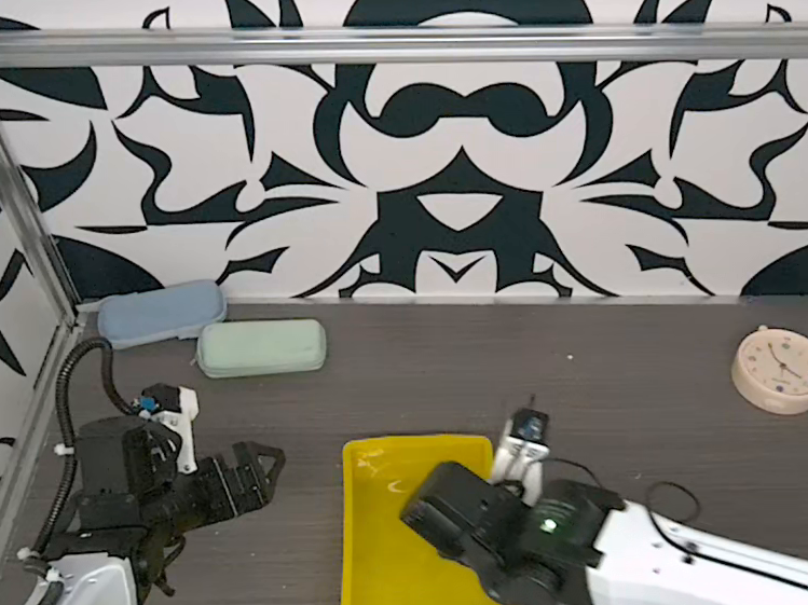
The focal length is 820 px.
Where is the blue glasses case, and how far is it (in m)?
(179, 311), 1.183 m
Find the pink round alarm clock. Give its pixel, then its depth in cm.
(780, 371), 112.2 cm
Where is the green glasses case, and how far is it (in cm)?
(226, 352), 114.5 cm
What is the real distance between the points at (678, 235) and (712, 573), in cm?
79.4
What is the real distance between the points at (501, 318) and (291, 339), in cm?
33.3
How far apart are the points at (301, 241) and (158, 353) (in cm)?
26.2
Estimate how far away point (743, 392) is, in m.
1.121
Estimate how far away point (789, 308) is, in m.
1.246
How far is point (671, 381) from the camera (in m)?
1.138
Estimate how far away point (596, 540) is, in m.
0.543
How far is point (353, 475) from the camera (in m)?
0.968
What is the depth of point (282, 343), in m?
1.143
